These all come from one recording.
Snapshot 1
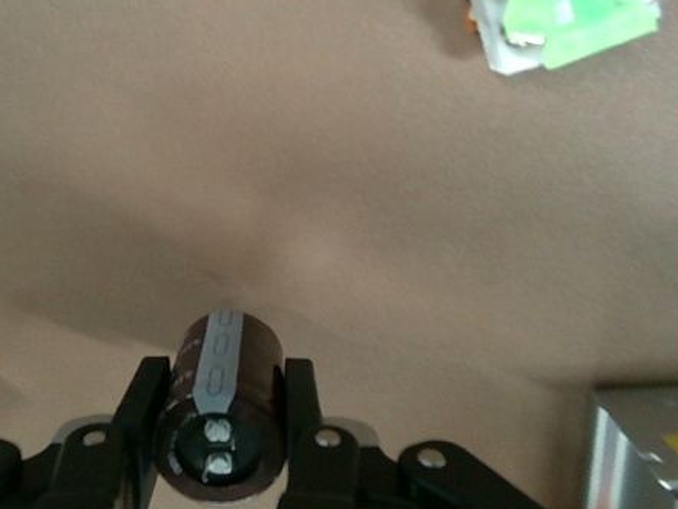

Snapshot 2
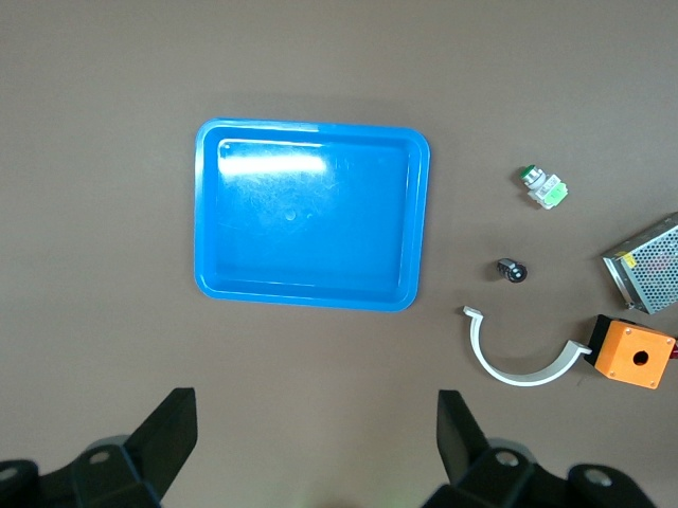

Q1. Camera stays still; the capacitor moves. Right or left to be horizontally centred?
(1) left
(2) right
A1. (1)

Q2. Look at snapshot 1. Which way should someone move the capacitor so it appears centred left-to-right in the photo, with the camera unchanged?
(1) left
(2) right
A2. (2)

